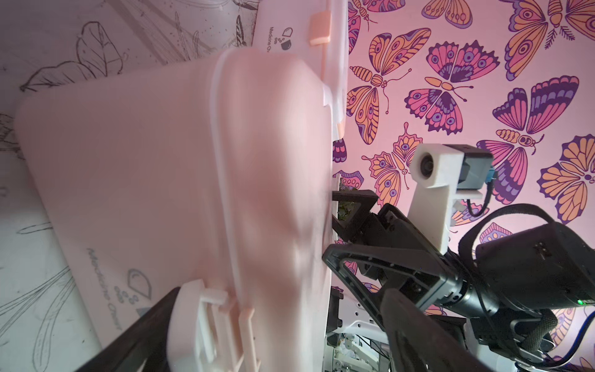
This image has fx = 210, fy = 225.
the white latch at (200, 321) side-to-side offset from the gripper axis (cm): 3.3 to the left
